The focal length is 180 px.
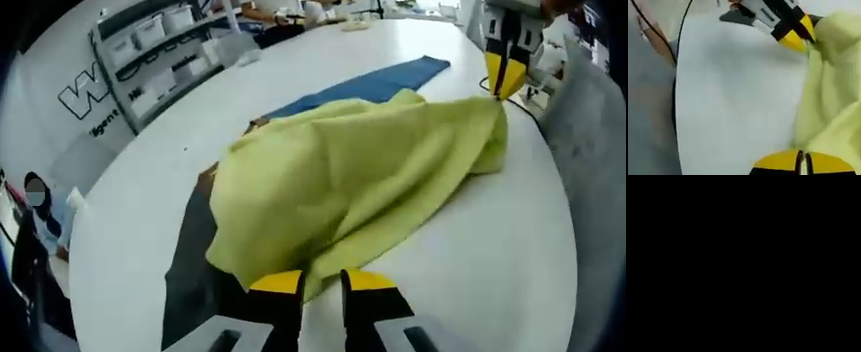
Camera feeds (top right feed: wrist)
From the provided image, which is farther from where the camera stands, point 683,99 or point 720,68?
point 720,68

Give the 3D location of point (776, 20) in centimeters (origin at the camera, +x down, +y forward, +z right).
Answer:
(-10.1, 26.0, 4.5)

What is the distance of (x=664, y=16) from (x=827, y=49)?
3.348 m

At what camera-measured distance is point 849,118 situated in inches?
6.23

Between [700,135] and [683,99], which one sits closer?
[700,135]

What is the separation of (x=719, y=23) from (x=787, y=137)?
36.8cm

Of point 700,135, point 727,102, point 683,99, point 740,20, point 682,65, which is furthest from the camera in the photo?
point 740,20

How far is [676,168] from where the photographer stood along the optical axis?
219mm

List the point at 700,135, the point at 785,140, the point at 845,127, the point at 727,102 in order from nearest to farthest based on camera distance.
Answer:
1. the point at 845,127
2. the point at 785,140
3. the point at 700,135
4. the point at 727,102

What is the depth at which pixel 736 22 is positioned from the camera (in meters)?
0.450

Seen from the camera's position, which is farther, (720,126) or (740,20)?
(740,20)

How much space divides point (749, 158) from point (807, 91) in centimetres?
11.9

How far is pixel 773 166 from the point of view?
0.089 metres

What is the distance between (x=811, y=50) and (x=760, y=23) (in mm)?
100

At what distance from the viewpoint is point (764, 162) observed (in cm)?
9.2

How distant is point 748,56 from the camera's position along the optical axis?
33.1 centimetres

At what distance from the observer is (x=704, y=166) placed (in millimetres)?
202

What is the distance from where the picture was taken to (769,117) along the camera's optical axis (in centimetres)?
22.9

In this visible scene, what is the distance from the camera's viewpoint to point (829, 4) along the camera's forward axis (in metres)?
0.438

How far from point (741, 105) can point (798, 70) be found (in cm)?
10.3

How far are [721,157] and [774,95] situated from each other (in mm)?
110

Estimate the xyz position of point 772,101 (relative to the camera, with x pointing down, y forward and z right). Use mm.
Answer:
(19, 245, 37)

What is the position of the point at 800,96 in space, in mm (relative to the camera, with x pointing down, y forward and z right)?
(13, 239, 74)
